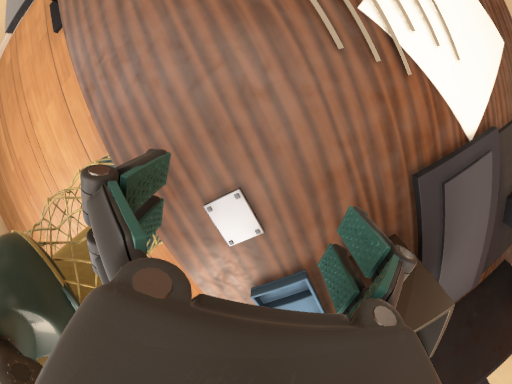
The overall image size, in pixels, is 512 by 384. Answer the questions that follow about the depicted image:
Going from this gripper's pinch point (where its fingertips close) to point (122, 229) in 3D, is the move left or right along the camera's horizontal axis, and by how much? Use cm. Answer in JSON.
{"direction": "left", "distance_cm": 3.2}

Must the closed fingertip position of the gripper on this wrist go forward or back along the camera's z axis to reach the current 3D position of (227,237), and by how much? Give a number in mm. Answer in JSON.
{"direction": "forward", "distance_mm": 169}

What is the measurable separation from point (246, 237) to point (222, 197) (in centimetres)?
6.8

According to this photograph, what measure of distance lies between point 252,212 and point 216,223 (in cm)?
5.4

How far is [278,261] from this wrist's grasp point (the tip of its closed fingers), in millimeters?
216

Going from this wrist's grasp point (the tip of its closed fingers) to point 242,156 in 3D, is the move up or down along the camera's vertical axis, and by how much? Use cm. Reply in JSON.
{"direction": "up", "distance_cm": 6.0}

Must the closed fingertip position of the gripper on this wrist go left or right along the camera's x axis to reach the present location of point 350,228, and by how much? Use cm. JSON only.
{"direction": "right", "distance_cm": 5.8}

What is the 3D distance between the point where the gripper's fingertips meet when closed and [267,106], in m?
0.16

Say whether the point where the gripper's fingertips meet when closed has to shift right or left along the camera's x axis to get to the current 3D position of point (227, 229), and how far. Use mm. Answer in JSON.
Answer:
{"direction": "left", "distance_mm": 38}

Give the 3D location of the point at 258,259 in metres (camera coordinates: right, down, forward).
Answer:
(0.004, 0.105, 0.319)

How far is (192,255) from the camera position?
321 millimetres

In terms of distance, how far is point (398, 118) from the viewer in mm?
236

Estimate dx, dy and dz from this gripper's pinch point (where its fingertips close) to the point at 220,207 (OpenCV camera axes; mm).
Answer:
(-46, 6, 153)

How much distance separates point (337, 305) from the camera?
104mm

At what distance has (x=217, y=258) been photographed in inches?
12.64

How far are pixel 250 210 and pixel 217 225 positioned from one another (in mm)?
53

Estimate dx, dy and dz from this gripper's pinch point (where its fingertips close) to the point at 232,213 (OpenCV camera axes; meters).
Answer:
(-0.030, 0.014, 0.155)

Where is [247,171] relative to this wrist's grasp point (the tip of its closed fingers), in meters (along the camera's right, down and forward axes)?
(-0.009, -0.041, 0.142)

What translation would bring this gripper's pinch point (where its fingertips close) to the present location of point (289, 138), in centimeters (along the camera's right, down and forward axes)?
(4.3, -8.1, 12.6)

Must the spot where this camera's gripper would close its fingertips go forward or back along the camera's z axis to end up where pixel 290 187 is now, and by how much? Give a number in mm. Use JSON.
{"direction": "forward", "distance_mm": 148}
